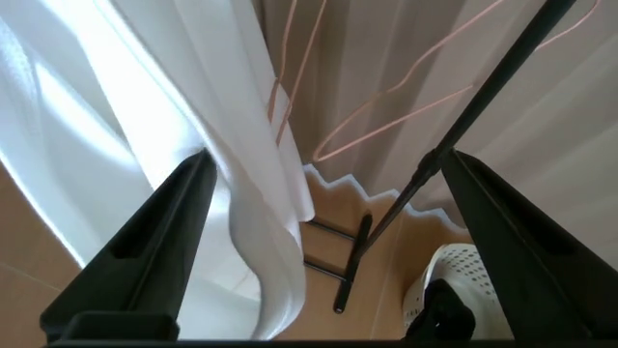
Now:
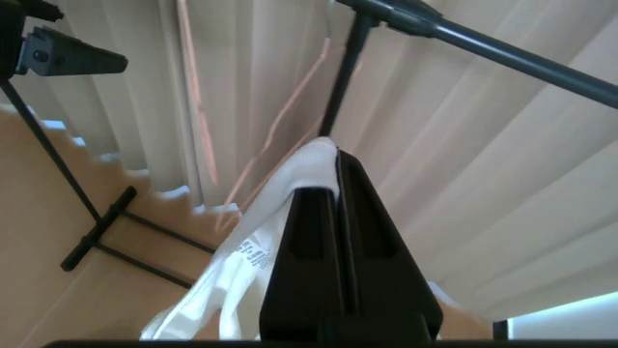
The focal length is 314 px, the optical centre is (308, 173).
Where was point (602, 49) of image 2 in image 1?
out of view
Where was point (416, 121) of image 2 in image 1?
[563, 60]
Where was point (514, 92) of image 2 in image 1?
out of view
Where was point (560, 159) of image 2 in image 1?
out of view
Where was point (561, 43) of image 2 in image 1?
out of view
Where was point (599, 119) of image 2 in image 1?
out of view
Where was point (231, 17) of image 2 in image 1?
out of view
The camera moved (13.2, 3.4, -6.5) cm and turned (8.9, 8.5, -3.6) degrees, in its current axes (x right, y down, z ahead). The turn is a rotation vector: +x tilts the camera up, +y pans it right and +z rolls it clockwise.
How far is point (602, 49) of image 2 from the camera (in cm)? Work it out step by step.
Same point in image 1: out of view, so can't triangulate
Depth ≈ 47.4 cm
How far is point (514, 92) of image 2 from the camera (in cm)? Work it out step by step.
Same point in image 1: out of view, so can't triangulate
Depth ≈ 57.1 cm
